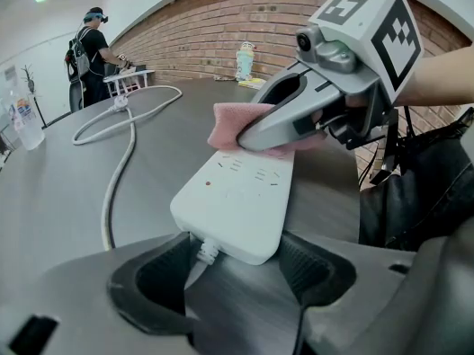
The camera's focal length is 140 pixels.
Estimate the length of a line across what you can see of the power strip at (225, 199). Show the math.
Physical span ≈ 8.5 cm
Opposite edges: (179, 191), (285, 210)
Apparent span = √((285 − 179)² + (210 − 191)²) = 108 px
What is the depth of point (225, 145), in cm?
14.3
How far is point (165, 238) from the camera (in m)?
0.07
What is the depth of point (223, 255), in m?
0.10
